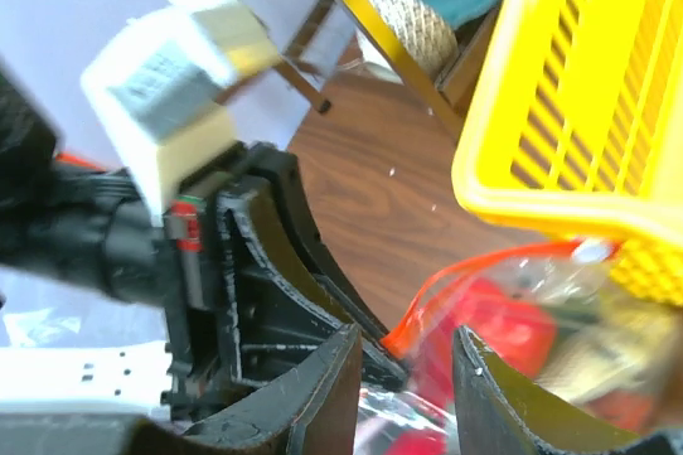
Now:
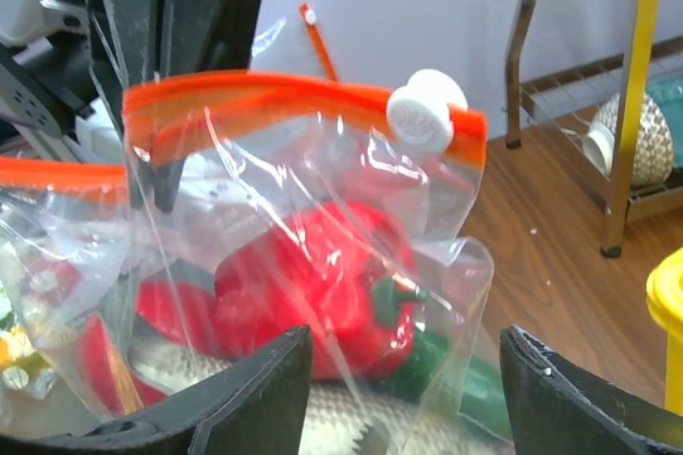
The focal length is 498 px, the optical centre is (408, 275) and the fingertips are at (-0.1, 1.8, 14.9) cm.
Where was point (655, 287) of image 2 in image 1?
[461, 195]
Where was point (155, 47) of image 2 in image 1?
out of view
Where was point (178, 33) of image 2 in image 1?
out of view
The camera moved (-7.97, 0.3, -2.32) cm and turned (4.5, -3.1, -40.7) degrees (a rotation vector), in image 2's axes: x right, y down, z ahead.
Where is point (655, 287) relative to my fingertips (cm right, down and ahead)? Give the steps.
Match in image 1: (461, 195)
Lens distortion: small
Without the rotation = (461, 195) rotated by (-4.5, 3.1, 40.7) degrees = (512, 294)
Shift in x = 512 − 655 = -143 px
Pixels from centre = 512 − 408 = 104 px
Depth = (focal length × move right − pixels from centre × move ahead) / shift = (498 × (-7.97) − 104 × (-2.32)) / (-143) = (-3969.06 − (-241.28)) / (-143) = -3727.78 / (-143) = 26.1 cm
Right of the camera ≈ 13.1 cm
Down from the camera ≈ 0.7 cm
Offset = (right, down, depth) − fingertips = (13.1, 0.7, 26.1) − (-0.1, 1.8, 14.9) = (13.2, -1.1, 11.2) cm
Between the fingers? no
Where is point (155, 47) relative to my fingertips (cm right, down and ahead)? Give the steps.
Match in image 1: out of view, so can't triangulate
Estimated depth ≈ 16.0 cm
Right of the camera = (x − centre x) × depth / focal length = (155 − 408) × 16.0 / 498 = -8.1 cm
Down from the camera = (y − centre y) × depth / focal length = (47 − 275) × 16.0 / 498 = -7.3 cm
Offset = (right, down, depth) − fingertips = (-8.1, -7.3, 16.0) − (-0.1, 1.8, 14.9) = (-8.0, -9.1, 1.1) cm
Between the fingers? no
